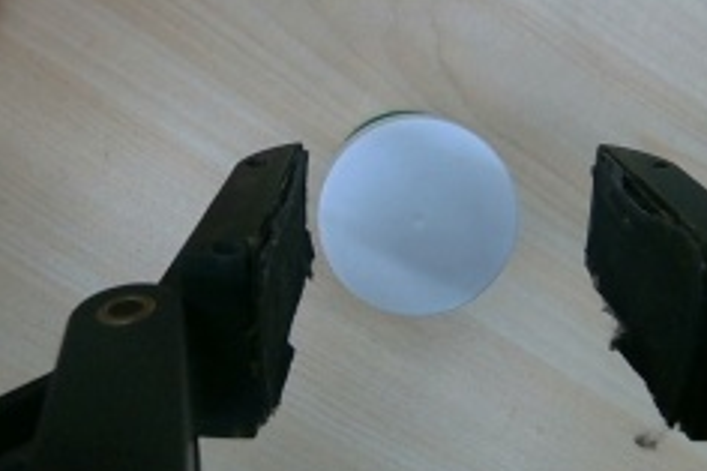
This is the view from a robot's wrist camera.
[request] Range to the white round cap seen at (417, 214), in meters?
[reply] 0.129
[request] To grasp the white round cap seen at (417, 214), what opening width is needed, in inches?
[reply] 1.5
